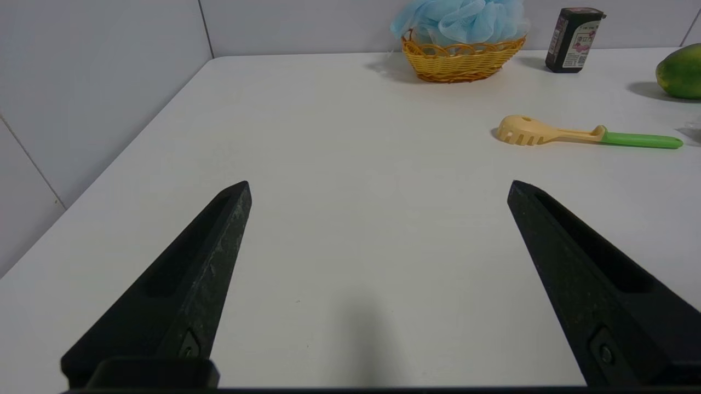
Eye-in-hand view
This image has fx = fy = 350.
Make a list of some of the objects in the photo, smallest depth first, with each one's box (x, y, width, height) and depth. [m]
clear plastic object: [685, 115, 16, 17], 0.377 m
blue bath sponge: [390, 0, 140, 47], 0.435 m
wicker basket: [401, 30, 125, 53], 0.460 m
small black box: [545, 8, 61, 65], 0.471 m

